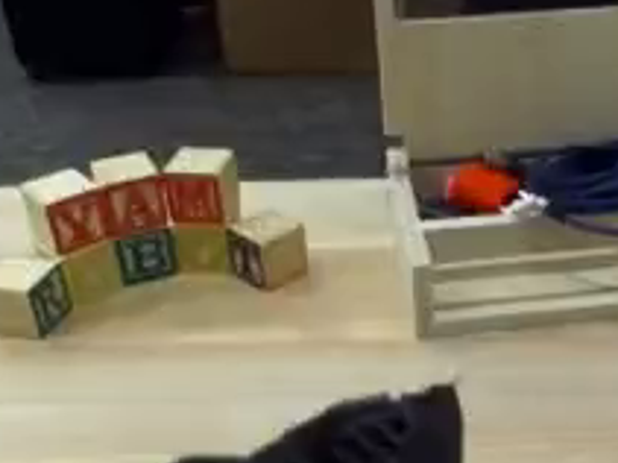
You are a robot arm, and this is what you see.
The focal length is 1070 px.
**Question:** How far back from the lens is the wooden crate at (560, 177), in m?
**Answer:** 0.554 metres

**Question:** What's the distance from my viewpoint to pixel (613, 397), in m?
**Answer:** 0.465 metres

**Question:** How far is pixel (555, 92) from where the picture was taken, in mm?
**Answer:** 578 millimetres

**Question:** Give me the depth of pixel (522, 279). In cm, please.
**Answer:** 53.3 centimetres

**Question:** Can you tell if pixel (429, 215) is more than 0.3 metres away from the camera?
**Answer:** yes

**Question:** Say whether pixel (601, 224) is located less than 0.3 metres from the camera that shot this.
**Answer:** no

